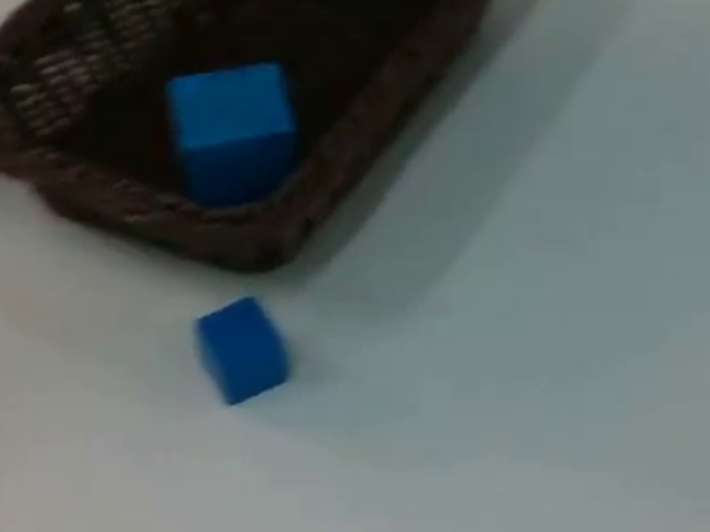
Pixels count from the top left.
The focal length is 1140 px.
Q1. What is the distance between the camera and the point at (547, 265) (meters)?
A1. 0.526 meters

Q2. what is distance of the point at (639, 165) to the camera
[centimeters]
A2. 56.8 centimeters

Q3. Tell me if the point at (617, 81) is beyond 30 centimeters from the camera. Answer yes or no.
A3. Yes

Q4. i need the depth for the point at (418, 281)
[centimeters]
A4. 52.6 centimeters

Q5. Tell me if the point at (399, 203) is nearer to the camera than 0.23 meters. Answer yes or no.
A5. No

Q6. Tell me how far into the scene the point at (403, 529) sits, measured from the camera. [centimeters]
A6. 43.7 centimeters

